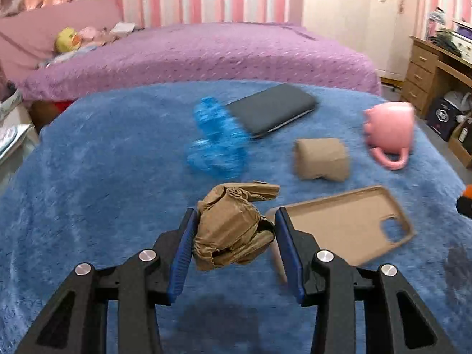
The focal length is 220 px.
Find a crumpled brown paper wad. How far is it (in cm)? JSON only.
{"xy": [231, 229], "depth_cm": 9.7}
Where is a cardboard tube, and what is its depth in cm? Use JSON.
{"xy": [322, 159], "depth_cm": 21.6}
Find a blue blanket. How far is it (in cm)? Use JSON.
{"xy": [92, 182], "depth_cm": 22.0}
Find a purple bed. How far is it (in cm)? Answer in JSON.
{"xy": [198, 54], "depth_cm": 86.6}
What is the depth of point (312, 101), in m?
0.35
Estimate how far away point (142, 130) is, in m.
0.30
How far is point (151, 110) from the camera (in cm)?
33.7
